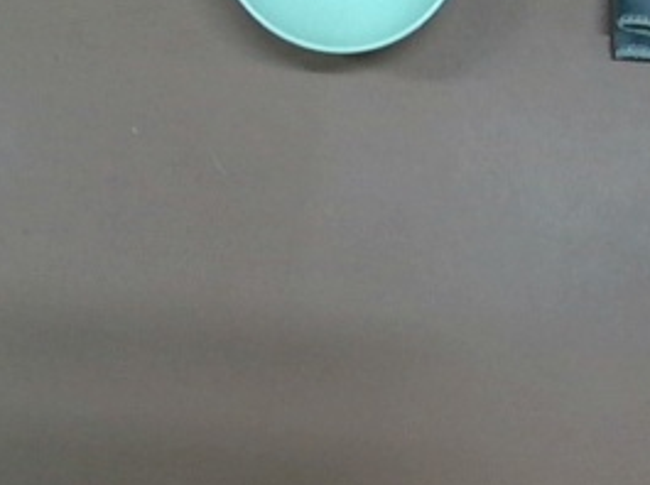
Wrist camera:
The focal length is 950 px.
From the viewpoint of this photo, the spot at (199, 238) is 23.0 inches away.
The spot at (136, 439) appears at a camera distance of 23.2 inches.
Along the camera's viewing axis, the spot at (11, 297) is 23.6 inches out.
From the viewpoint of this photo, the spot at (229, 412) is 22.9 inches away.
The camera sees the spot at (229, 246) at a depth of 22.9 inches.
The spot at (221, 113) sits 23.0 inches from the camera.
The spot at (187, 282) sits 23.0 inches from the camera.
